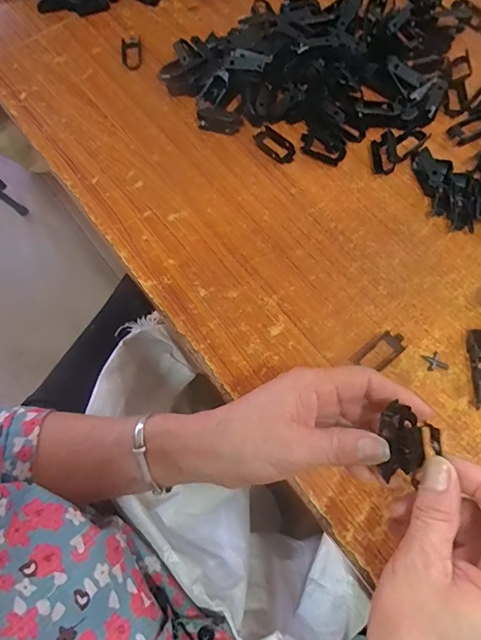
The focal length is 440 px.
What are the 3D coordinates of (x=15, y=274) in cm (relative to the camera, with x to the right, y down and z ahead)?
(-59.5, -11.9, 115.2)

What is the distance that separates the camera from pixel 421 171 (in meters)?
0.44

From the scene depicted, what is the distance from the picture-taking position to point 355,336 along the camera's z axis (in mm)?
386

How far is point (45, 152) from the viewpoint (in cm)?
49.0

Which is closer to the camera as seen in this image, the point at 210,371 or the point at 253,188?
the point at 210,371

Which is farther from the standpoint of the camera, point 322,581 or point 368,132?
point 368,132

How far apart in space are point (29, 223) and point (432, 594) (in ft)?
4.07

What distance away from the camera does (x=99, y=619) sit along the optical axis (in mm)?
233

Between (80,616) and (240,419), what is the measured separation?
0.13 metres

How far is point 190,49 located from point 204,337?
0.36 metres

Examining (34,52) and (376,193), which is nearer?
(376,193)

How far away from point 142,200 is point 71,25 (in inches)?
12.07

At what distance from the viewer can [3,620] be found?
7.98 inches

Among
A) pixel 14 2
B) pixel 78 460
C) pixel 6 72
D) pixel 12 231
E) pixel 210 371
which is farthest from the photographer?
pixel 12 231

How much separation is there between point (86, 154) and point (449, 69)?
0.43 m

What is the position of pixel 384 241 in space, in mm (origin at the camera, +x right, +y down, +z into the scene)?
(140, -76, 425)

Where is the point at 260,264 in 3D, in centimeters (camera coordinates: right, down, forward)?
(2.0, -5.3, 41.9)

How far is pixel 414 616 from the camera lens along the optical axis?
0.709 ft

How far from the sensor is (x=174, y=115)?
501 millimetres

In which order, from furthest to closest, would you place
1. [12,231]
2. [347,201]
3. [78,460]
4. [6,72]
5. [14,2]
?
1. [12,231]
2. [14,2]
3. [6,72]
4. [347,201]
5. [78,460]

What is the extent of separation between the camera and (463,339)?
382 mm

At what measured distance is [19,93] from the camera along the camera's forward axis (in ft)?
1.72

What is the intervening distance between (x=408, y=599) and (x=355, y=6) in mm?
620
